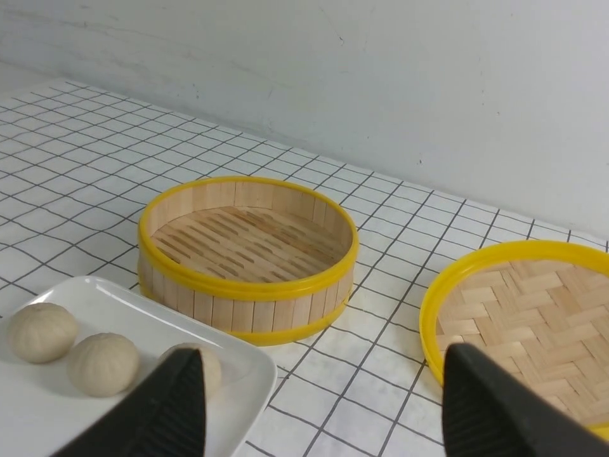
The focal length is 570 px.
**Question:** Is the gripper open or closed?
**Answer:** The gripper is open, with a wide gap between its two fingers.

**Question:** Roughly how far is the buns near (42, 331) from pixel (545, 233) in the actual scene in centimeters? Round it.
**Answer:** About 61cm

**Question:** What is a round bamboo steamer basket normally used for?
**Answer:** It is normally used for steaming food such as buns and dumplings.

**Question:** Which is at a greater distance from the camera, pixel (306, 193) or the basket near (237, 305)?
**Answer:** Pixel (306, 193)

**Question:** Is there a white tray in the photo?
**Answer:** Yes, there is.

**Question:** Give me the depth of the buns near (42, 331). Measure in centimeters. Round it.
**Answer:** About 46cm

